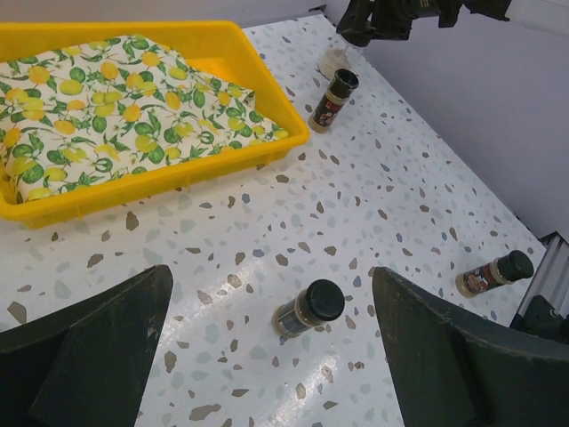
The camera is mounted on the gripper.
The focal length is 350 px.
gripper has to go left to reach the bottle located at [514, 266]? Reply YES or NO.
NO
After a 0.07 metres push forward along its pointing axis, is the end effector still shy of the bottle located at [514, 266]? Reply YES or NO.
YES
